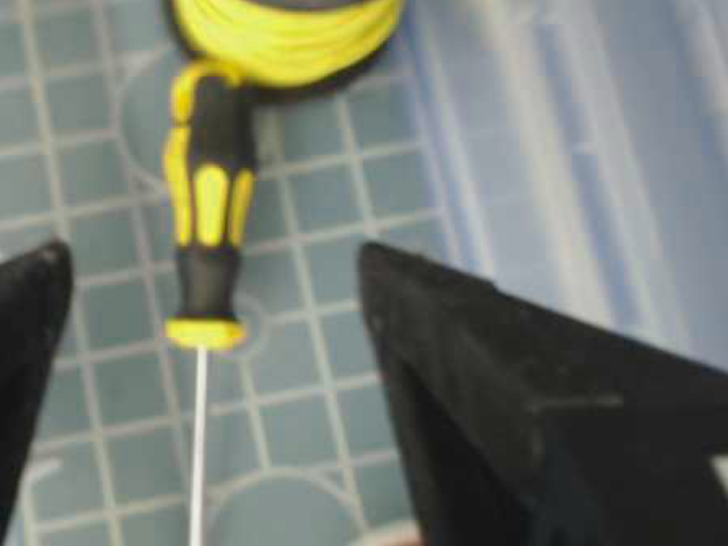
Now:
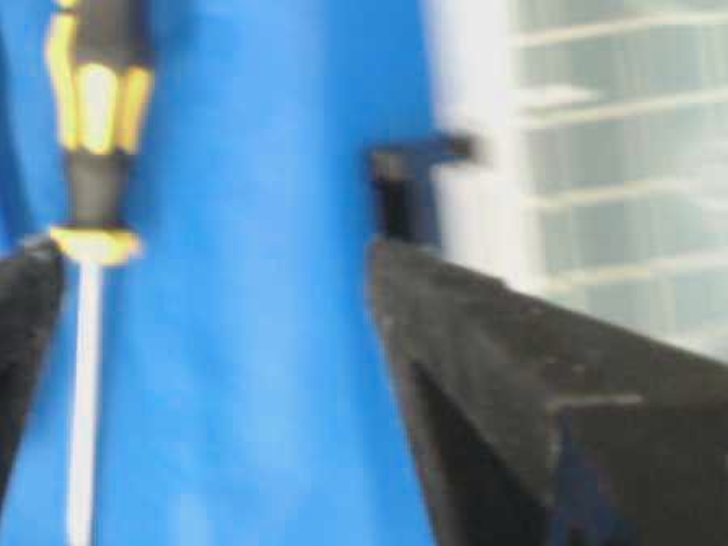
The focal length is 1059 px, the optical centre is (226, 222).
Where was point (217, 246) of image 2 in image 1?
out of view
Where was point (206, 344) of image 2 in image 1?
out of view
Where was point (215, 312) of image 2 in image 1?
out of view
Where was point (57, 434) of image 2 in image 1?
out of view
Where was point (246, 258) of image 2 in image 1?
out of view
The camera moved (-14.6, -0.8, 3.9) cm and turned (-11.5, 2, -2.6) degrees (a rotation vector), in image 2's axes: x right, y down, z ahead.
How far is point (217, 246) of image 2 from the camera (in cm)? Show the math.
Match in image 1: out of view, so can't triangulate
Estimated depth ≈ 30.9 cm
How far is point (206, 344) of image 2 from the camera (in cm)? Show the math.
Match in image 1: out of view, so can't triangulate
Estimated depth ≈ 31.1 cm
